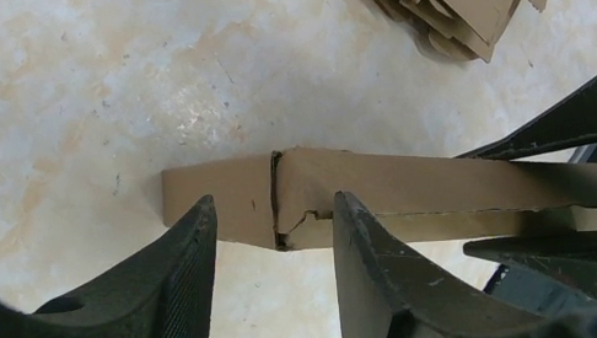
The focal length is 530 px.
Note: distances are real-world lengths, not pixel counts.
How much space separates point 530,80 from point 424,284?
39.1cm

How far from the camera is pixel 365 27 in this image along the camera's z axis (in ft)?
1.15

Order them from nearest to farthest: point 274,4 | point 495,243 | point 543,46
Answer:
point 495,243 < point 274,4 < point 543,46

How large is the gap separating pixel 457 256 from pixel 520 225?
0.613ft

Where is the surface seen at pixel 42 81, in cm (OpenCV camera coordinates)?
(-12.6, -4.3, 25.4)

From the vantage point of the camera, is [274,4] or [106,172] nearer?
[106,172]

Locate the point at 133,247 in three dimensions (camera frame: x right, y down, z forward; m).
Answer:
(-0.085, 0.040, 0.273)

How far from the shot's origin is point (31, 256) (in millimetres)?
250

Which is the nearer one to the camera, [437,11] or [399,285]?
[399,285]

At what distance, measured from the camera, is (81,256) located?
0.26 m

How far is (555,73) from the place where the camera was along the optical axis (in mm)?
447

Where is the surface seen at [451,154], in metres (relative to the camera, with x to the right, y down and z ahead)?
(0.109, -0.011, 0.384)

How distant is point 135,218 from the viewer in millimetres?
274

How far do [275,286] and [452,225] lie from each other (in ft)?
0.50

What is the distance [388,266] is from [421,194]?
8.6cm

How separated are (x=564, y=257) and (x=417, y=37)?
214 millimetres

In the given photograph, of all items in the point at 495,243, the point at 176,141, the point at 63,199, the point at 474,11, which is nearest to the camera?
the point at 495,243

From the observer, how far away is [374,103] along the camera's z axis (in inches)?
13.89

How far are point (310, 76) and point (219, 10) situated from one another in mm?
69

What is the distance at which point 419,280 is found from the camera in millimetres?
89

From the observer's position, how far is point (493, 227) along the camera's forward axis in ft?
0.65

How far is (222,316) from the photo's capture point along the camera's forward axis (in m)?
0.30
